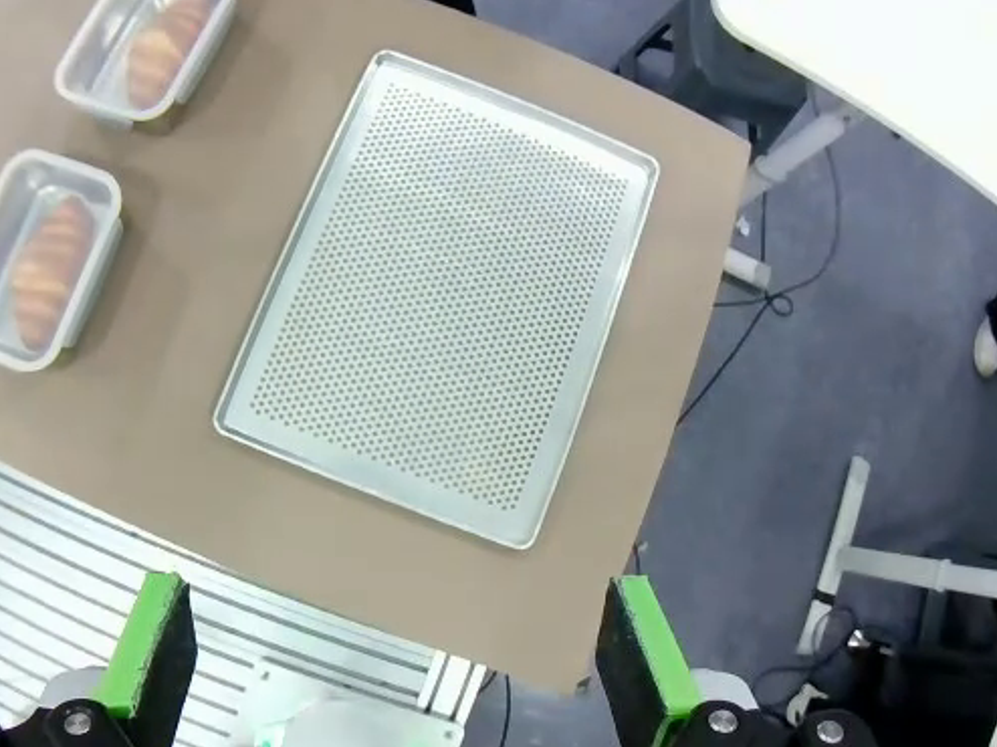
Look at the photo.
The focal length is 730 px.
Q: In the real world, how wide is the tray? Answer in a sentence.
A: I'd say 31.0 cm.
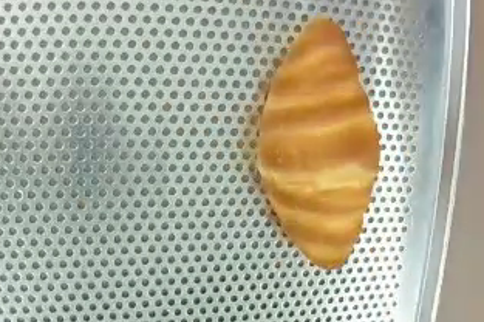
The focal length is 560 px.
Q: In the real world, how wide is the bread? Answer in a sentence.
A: I'd say 6.9 cm.
